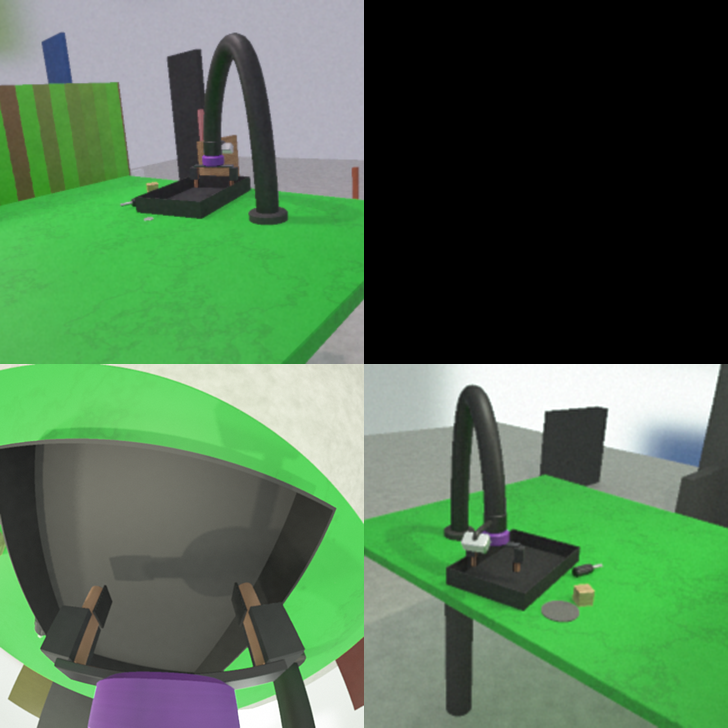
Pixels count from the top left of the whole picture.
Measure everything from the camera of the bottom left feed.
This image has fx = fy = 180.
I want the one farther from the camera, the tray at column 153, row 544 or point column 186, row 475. That would be the tray at column 153, row 544.
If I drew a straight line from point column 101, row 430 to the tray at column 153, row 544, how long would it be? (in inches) Best guess: 3.7 in.
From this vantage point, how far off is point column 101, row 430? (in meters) Roughly 0.097 m from the viewpoint.
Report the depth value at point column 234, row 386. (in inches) I'd estimate 20.4 in.
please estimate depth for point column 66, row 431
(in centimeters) Point column 66, row 431 sits about 9.5 cm away.
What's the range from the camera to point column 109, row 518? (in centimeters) It's 12.6 cm away.
